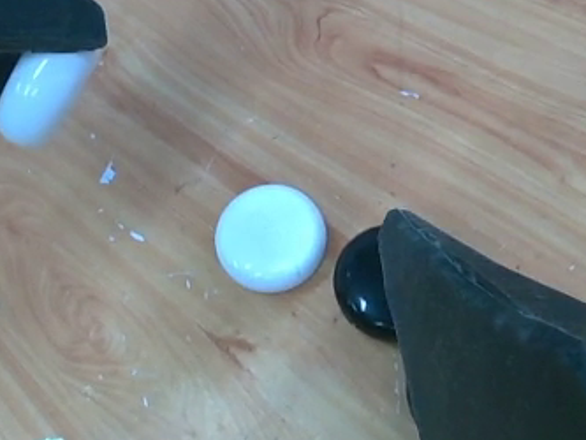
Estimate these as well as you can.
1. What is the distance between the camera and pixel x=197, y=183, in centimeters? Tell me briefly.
In this image, the depth of pixel x=197, y=183 is roughly 34.2 centimeters.
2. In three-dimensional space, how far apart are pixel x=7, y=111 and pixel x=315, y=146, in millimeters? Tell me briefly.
The direct distance between pixel x=7, y=111 and pixel x=315, y=146 works out to 178 millimeters.
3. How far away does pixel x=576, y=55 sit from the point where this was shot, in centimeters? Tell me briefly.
The distance between the lens and pixel x=576, y=55 is 33.8 centimeters.
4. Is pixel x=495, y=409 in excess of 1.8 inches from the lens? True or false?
true
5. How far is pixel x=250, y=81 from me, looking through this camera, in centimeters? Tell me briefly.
The depth of pixel x=250, y=81 is 36.4 centimeters.
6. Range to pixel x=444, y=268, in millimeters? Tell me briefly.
Pixel x=444, y=268 appears at a camera distance of 117 millimeters.
